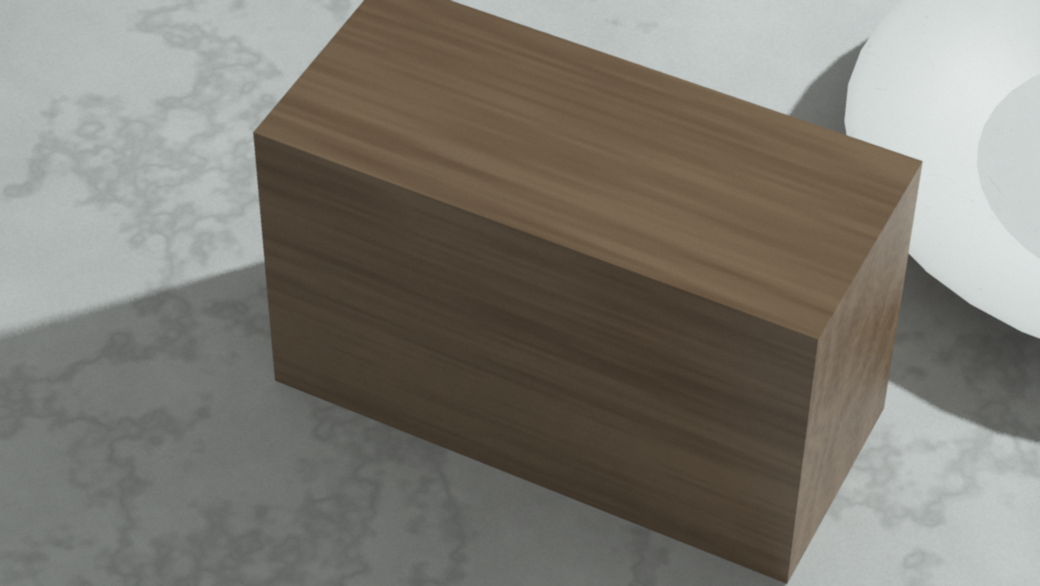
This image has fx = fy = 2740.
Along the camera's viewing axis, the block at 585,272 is 597 mm out.
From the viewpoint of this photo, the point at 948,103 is 738 mm away.
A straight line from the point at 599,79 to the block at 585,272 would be 57 mm long.
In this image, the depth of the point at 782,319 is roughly 580 mm.
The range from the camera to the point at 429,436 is 665 mm.
